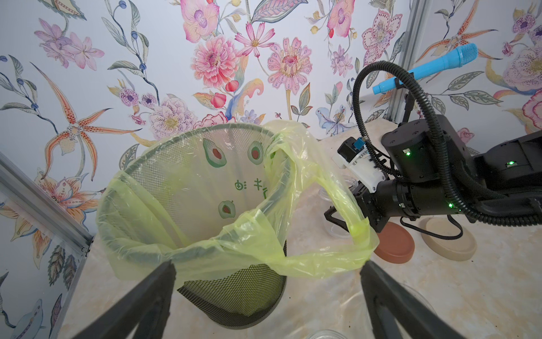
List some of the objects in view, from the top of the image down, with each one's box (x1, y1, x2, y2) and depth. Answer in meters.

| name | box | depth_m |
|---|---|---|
| blue microphone | [373, 44, 478, 94] | 0.479 |
| yellow plastic bag | [97, 121, 378, 288] | 0.383 |
| beige round lid | [420, 218, 477, 261] | 0.366 |
| terracotta round lid | [374, 222, 415, 264] | 0.385 |
| mesh trash can | [178, 264, 287, 329] | 0.271 |

